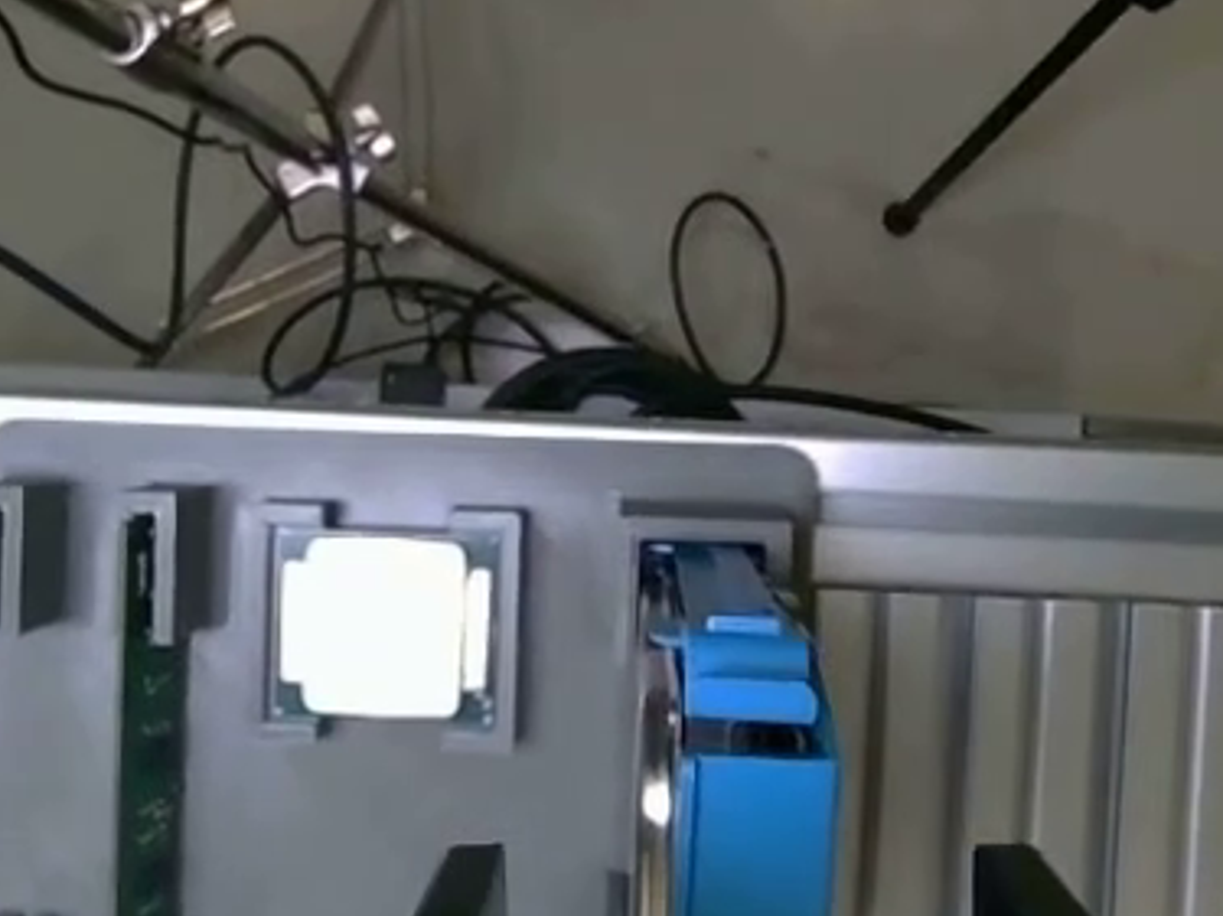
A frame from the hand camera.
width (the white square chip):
5.0 cm.
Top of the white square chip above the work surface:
2.0 cm.
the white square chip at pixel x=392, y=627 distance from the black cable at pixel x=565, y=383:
77.1 cm.
